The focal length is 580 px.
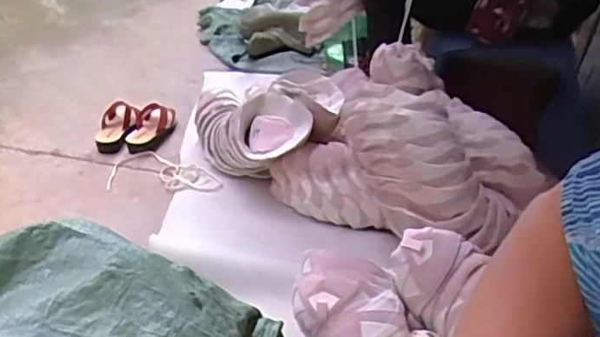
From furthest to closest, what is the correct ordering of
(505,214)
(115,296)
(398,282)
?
(505,214), (398,282), (115,296)

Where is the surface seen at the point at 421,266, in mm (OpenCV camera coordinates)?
(188, 153, 914)

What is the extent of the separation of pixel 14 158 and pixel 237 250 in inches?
29.87

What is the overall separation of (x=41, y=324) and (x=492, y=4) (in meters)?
1.398

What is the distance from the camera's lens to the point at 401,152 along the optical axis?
1.160 meters

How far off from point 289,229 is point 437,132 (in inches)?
14.91

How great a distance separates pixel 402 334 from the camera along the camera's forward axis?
876 millimetres

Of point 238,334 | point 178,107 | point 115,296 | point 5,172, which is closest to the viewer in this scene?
point 115,296

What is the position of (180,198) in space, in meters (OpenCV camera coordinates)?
(-0.281, 0.071, 1.346)

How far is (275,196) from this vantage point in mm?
1424

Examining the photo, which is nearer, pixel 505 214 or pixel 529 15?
pixel 505 214

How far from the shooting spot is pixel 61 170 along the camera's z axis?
1.474 meters

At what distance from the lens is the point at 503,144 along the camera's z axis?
4.171ft

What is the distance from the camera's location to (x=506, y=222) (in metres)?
1.196

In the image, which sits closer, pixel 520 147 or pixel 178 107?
pixel 520 147

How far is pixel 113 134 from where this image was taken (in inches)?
61.72

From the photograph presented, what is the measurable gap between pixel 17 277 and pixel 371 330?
0.490 m

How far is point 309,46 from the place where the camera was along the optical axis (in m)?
2.229

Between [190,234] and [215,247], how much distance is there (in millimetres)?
71

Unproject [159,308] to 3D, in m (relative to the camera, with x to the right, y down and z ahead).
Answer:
(-0.166, 0.167, 0.678)

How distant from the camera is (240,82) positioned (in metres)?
2.240

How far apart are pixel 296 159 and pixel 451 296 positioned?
0.531 m

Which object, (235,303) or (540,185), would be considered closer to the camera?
(235,303)
